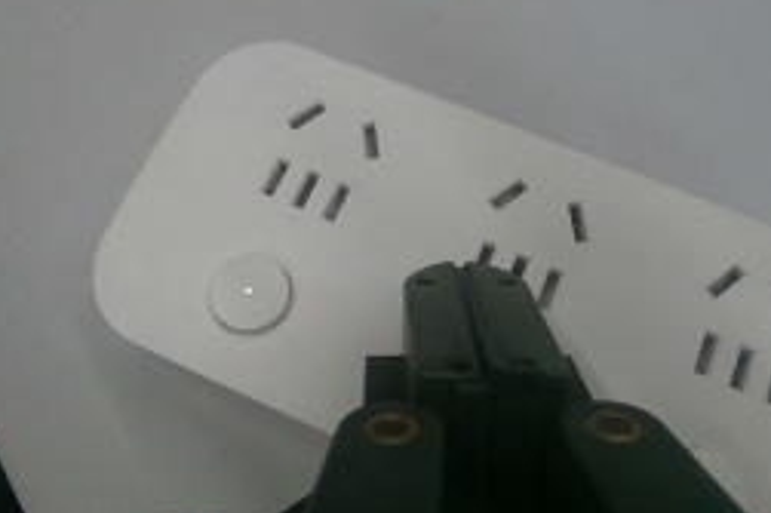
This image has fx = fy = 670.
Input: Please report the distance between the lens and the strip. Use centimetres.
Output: Roughly 12.3 centimeters.
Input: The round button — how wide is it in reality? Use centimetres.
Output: Roughly 1.4 centimeters.
